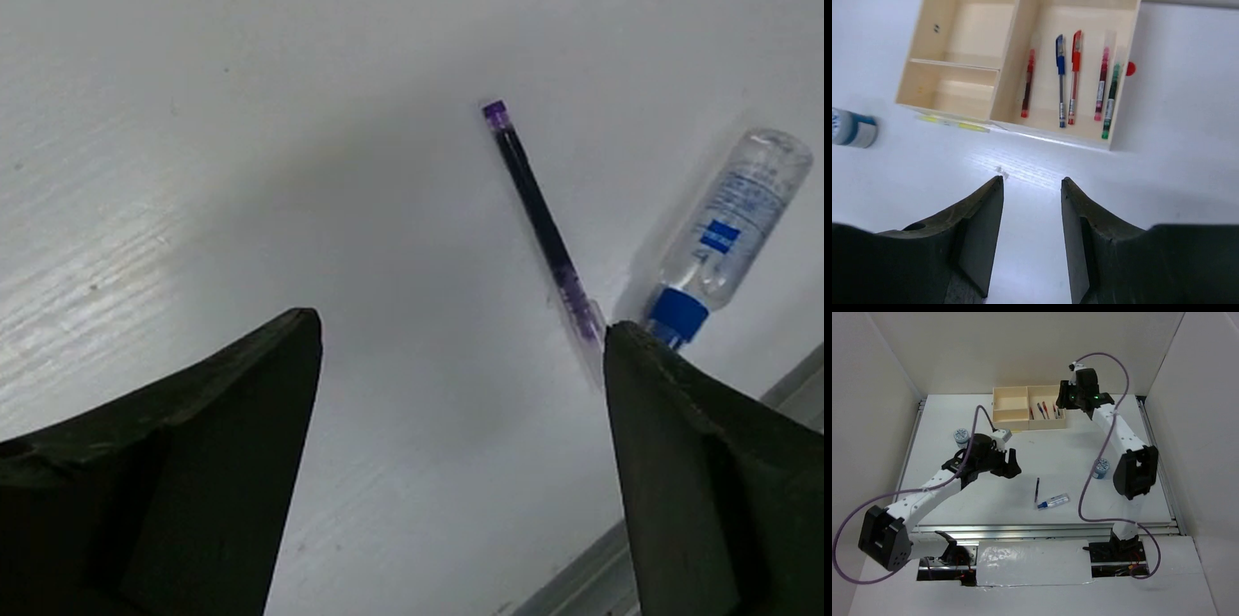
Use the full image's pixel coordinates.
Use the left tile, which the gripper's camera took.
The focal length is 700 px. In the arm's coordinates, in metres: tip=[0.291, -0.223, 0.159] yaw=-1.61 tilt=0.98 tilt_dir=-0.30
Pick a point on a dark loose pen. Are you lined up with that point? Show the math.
Dark loose pen: pixel (540, 221)
Going straight down, the gripper lands at: (346, 308)
Error right in the picture ≈ 0.082 m
Error up in the picture ≈ 0.037 m
Picture right, in the arm's axes = (cos(yaw), sin(yaw)) = (cos(-1.61), sin(-1.61)) = (-0.039, -0.999)
Picture up, in the arm's axes = (-sin(yaw), cos(yaw)) = (0.999, -0.039)
Move = error right × picture right + error up × picture up = 0.082 × (-0.039, -0.999) + 0.037 × (0.999, -0.039) = (0.034, -0.083) m
Target = tip + move = (0.291, -0.223) + (0.034, -0.083) = (0.325, -0.306) m
Distance to move = √(0.034² + (-0.083)²) = 0.090 m
Lined up (within 0.02 m)? 0.090 ≥ 0.02, so no
